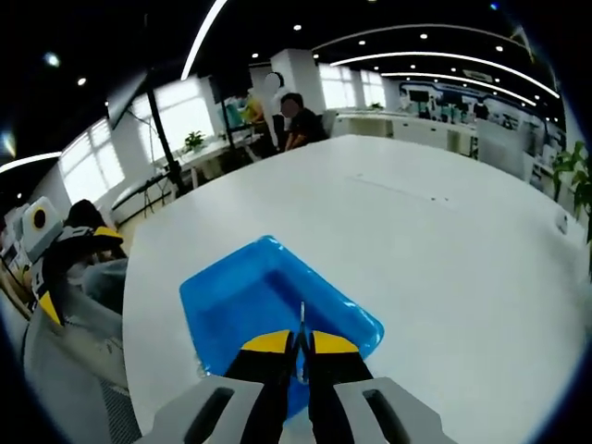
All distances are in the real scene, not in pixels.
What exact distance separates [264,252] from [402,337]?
178 mm

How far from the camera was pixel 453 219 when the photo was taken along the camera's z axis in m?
0.268

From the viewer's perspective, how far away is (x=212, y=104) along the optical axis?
297.1 cm

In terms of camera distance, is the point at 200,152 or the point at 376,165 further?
the point at 200,152

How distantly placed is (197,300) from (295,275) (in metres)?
0.115

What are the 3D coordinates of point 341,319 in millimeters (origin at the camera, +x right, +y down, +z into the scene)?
(36, 69, 151)

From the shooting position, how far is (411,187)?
1.255 ft

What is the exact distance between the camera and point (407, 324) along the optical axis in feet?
0.525

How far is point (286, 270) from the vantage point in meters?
0.215

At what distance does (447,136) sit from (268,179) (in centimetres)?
221.4

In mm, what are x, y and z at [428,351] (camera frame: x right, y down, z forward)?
(121, 107, 130)

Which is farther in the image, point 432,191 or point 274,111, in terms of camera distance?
point 274,111

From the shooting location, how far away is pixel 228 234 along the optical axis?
34.7 cm

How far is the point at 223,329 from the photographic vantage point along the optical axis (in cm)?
18.5

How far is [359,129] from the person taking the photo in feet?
8.703

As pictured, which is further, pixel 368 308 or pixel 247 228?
pixel 247 228

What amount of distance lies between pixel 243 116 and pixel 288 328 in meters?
1.904
